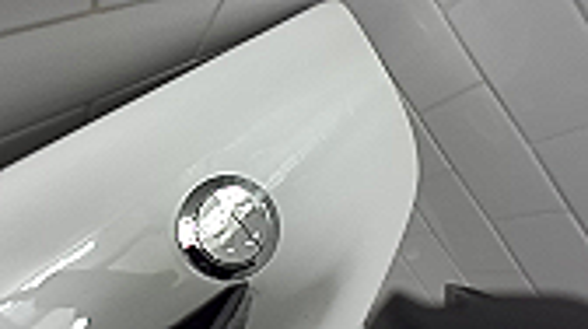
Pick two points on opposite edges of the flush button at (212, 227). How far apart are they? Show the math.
Real span ≈ 6.0 cm
Edges: (176, 227), (278, 227)
Apparent span = 278 - 176 = 102 px
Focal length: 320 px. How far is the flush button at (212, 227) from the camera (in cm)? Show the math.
Distance from the camera = focal length * real span / apparent span = 320 * 6.0 / 102 = 18.8 cm
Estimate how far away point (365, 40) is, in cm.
30.2
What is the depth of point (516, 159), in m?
0.316
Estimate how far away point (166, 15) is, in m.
0.169
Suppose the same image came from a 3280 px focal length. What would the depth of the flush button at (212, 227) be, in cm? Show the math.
Distance from the camera = focal length * real span / apparent span = 3280 * 6.0 / 102 = 192.9 cm
